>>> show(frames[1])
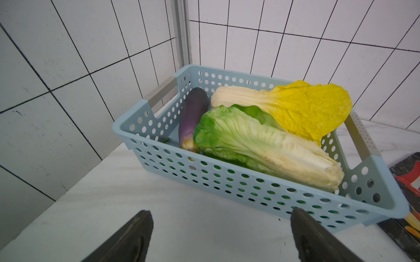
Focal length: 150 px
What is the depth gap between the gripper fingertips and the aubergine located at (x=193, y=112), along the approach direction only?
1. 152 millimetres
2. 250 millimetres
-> 1
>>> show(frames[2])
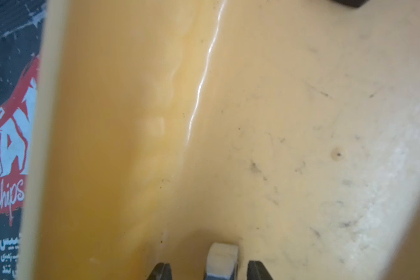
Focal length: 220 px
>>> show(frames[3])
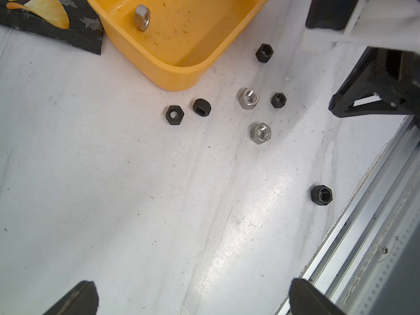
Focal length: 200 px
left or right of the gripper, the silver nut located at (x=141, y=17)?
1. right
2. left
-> 2
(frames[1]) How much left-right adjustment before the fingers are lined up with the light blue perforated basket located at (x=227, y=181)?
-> 13 millimetres to the right
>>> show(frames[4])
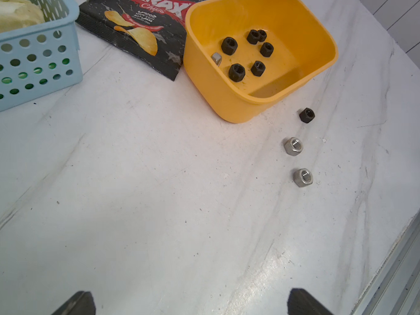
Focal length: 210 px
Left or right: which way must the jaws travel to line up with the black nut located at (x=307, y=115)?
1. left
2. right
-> 2
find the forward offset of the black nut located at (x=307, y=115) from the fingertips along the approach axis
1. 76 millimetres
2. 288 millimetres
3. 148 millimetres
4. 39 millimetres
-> 2
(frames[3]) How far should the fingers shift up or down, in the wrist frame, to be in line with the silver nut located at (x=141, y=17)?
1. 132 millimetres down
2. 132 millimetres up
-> 2
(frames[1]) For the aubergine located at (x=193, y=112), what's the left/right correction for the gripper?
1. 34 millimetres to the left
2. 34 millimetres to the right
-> 1
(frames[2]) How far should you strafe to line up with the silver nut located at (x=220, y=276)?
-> 8 millimetres to the right
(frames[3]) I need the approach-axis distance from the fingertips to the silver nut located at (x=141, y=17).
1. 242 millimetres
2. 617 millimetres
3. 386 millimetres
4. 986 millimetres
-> 1
